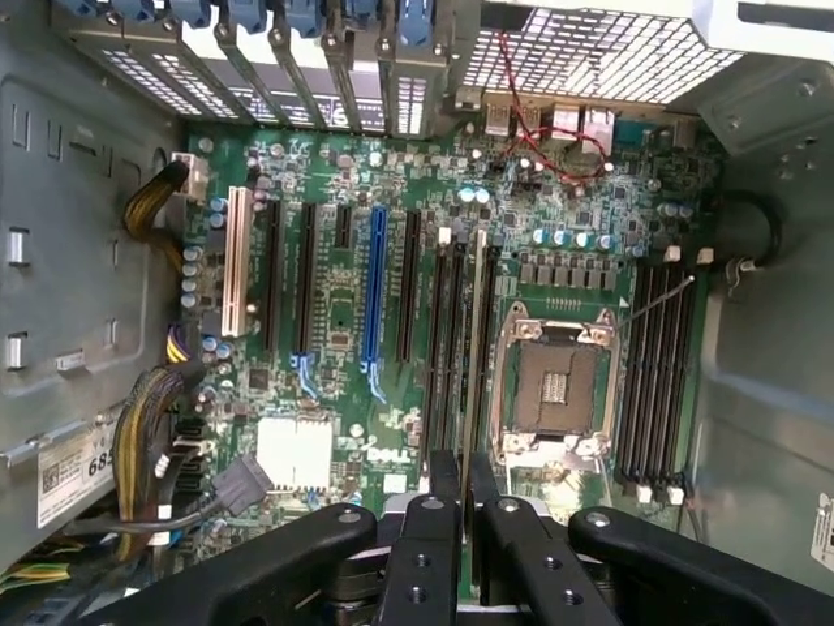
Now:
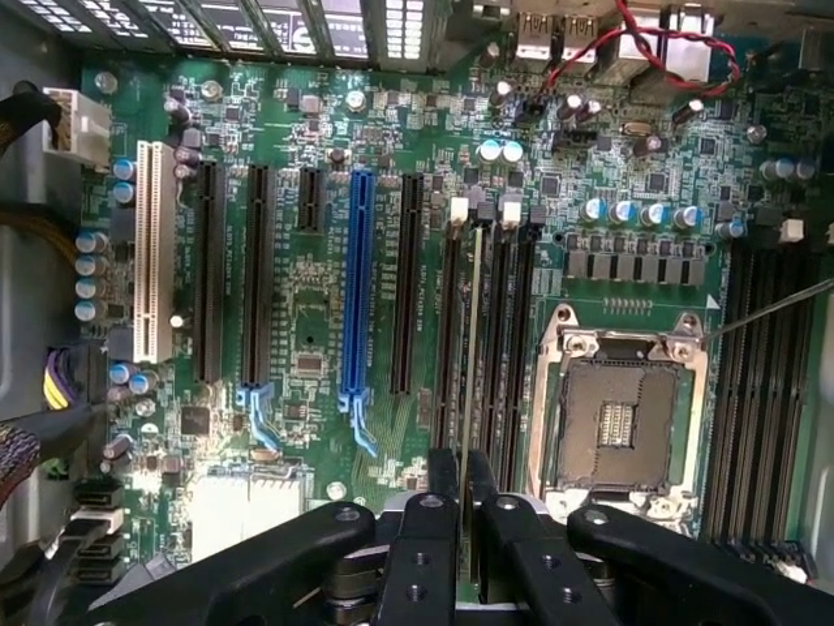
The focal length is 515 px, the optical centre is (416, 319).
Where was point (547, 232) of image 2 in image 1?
[507, 251]
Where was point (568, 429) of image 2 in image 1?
[520, 390]
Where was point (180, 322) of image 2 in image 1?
[254, 309]
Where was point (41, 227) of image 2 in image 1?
[164, 243]
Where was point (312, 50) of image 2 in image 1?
[346, 123]
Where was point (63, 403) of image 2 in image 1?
[182, 358]
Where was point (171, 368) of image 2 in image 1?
[243, 341]
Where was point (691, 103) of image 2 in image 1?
[605, 165]
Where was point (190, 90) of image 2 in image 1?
[262, 150]
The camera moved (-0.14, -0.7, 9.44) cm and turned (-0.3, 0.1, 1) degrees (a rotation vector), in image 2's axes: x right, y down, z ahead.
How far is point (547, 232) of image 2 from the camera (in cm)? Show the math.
Same point in image 1: (507, 251)
Lens distortion: small
With the camera's turn undone = (507, 251) rotated by (0.3, -0.1, -1) degrees = (505, 247)
Shift in x = 505 - 547 = -42 px
Pixels from centre = 505 - 416 = 89 px
Depth = (focal length * move right - pixels from centre * move ahead) / shift = (515 * (-0.14) - 89 * 9.44) / (-42) = (-72.1 - 840.16) / (-42) = -912.26 / (-42) = 21.7 cm
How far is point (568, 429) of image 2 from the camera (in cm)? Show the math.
Same point in image 1: (520, 390)
Lens distortion: small
With the camera's turn undone = (520, 390) rotated by (0.3, -0.1, -1) degrees = (520, 385)
Shift in x = 520 - 568 = -48 px
Pixels from centre = 520 - 416 = 104 px
Depth = (focal length * move right - pixels from centre * move ahead) / shift = (515 * (-0.14) - 104 * 9.44) / (-48) = (-72.1 - 981.76) / (-48) = -1053.86 / (-48) = 22.0 cm
